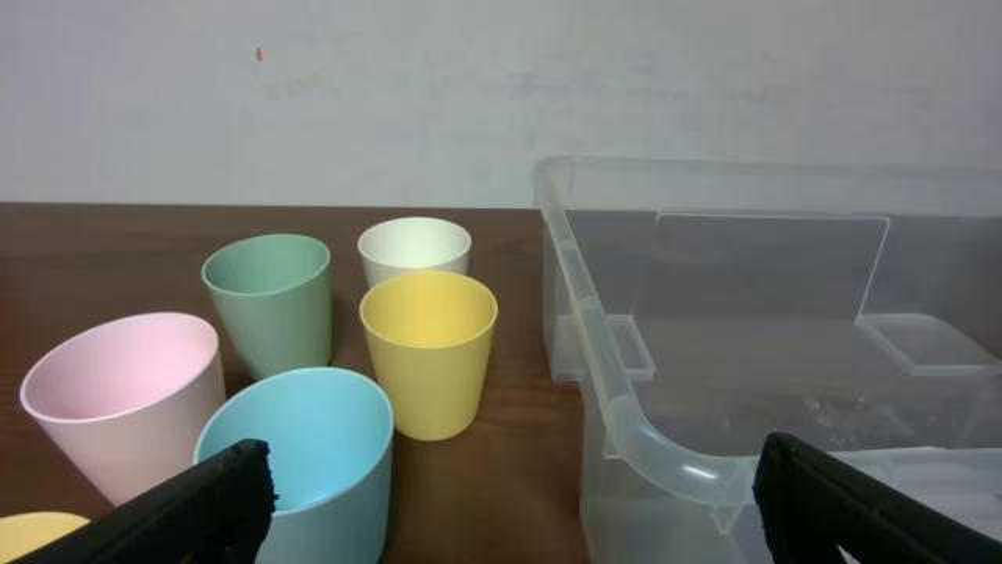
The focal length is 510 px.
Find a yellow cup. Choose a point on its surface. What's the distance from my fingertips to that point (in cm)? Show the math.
Where the fingertips would meet: pixel (499, 463), depth ~ 9.5 cm
Yellow cup: pixel (429, 310), depth ~ 32.9 cm
Forward = object depth - fingertip depth = 32.9 - 9.5 = 23.4 cm
Right of the fingertips ~ -4.8 cm
Down from the fingertips ~ -1.6 cm
Distance = sqrt(forward**2 + right**2 + down**2) = sqrt(23.4**2 + (-4.8)**2 + (-1.6)**2) = 23.9 cm
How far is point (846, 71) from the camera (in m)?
0.541
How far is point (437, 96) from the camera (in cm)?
53.4
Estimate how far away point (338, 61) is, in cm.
51.2
